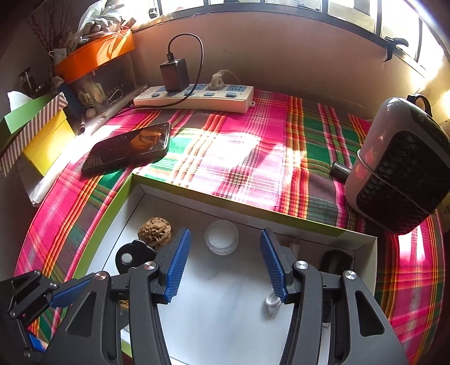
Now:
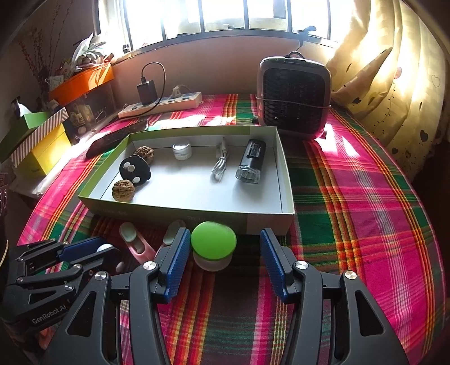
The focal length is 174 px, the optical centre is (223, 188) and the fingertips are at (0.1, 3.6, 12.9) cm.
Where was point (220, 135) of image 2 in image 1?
[288, 226]
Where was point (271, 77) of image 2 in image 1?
[397, 145]
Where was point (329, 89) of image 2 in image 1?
[445, 188]
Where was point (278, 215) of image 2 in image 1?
out of view
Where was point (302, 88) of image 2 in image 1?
[424, 176]
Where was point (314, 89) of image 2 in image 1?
[433, 183]
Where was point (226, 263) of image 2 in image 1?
out of view
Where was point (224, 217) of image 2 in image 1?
out of view
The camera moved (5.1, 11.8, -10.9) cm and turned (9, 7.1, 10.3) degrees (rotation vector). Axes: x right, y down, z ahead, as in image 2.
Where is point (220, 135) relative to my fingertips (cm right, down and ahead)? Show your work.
Same point in image 1: (288, 226)
Lens distortion: small
With the camera's turn undone = (288, 226) rotated by (-9, -7.1, -10.3) degrees = (275, 243)
Disparity in y = 243 - 135 = 108 px
Pixels from centre = 243 - 188 = 55 px
Depth = (focal length × move down - pixels from centre × move ahead) / disparity = (174 × 11.8 - 55 × (-10.9)) / 108 = (2053.2 - (-599.5)) / 108 = 2652.7 / 108 = 24.6 cm
Right of the camera ≈ -0.4 cm
Down from the camera ≈ -7.8 cm
From the fingertips = (right, down, depth) - fingertips = (-0.4, -7.8, 24.6) - (0.1, 3.6, 12.9) = (-0.5, -11.4, 11.7) cm
Would closing now pinch that exact spot? no
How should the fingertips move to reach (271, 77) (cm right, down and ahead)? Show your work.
Same point in image 1: (397, 145)
Lens distortion: too large to triangulate
Depth by eye ≈ 20.7 cm
Right of the camera ≈ 6.9 cm
Down from the camera ≈ -16.0 cm
From the fingertips = (right, down, depth) - fingertips = (6.9, -16.0, 20.7) - (0.1, 3.6, 12.9) = (6.8, -19.6, 7.8) cm
Would closing now pinch that exact spot? no
